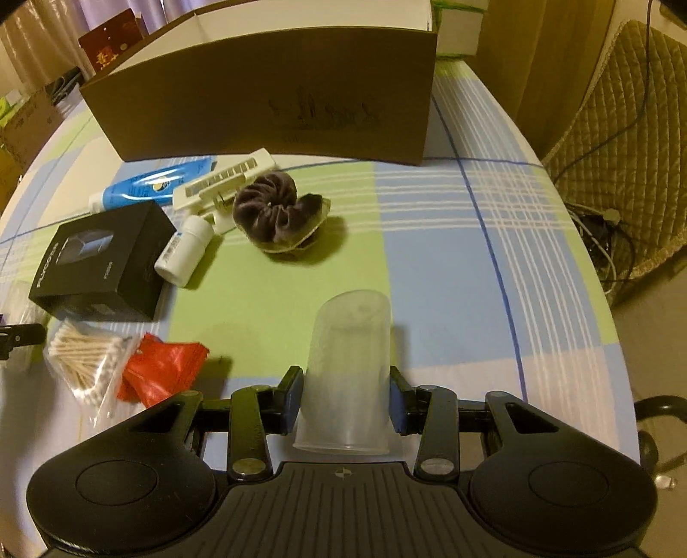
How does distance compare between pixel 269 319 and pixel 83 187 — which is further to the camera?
pixel 83 187

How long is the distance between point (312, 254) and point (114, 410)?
17.5 centimetres

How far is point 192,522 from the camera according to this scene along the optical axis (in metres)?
0.039

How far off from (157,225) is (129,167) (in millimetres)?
177

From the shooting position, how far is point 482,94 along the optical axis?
30.2 cm

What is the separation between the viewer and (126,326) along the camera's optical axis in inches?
7.85

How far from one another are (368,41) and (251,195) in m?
0.127

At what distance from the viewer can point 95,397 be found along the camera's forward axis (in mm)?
159

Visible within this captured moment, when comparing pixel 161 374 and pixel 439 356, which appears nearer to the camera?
pixel 161 374

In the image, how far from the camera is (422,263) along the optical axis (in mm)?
205

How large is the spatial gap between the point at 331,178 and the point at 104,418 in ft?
0.825

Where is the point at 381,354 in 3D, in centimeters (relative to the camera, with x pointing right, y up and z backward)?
(1.5, -2.3, -12.8)

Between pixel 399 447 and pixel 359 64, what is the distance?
0.227 meters

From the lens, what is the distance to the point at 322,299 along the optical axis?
0.649ft

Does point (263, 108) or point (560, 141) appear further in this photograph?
point (560, 141)

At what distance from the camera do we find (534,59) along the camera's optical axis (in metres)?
0.485

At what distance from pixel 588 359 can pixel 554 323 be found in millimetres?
36

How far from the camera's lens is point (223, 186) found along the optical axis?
20.8cm

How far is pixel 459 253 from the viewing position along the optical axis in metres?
0.206

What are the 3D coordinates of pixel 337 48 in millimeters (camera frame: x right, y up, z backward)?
(-4, 160, -161)

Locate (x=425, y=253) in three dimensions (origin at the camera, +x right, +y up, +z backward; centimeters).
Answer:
(5.5, 2.9, -20.8)

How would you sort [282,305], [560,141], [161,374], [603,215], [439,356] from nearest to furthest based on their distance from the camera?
[161,374], [439,356], [282,305], [603,215], [560,141]

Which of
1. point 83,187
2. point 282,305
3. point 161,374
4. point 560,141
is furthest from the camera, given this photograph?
point 560,141
